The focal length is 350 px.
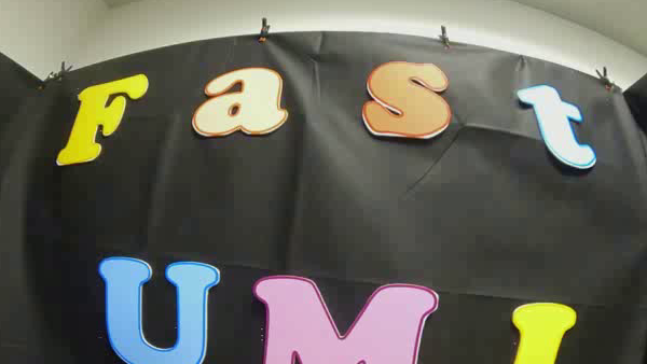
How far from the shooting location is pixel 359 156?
0.73 m

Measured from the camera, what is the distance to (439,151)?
711 mm

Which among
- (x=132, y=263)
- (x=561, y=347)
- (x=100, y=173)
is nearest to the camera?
(x=561, y=347)

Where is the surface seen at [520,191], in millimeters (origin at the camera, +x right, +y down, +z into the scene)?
(417, -6, 645)

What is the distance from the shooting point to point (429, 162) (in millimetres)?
703

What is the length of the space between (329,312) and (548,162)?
0.62m

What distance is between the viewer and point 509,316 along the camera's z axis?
0.55 m

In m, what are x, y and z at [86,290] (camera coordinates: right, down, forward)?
(-0.614, 0.278, 0.684)

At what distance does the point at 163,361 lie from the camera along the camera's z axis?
610 mm

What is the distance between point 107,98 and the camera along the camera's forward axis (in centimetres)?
89.8

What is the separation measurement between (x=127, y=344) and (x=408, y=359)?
652 millimetres

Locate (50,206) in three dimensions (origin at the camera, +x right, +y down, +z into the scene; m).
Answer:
(-0.812, 0.018, 0.789)

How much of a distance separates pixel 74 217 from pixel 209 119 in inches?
18.85

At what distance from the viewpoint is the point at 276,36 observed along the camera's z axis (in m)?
0.92

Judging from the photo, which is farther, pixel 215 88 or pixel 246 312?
pixel 215 88

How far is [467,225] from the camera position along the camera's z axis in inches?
24.91

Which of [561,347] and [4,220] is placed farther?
[4,220]

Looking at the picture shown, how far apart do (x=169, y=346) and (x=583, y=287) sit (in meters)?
0.94

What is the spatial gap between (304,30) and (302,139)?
0.47 meters

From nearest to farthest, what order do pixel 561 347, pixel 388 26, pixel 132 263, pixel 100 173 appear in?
pixel 561 347 → pixel 132 263 → pixel 100 173 → pixel 388 26

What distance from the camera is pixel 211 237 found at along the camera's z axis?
69.2 cm

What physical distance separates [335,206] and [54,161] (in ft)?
2.95

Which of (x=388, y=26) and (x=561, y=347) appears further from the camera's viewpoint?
(x=388, y=26)
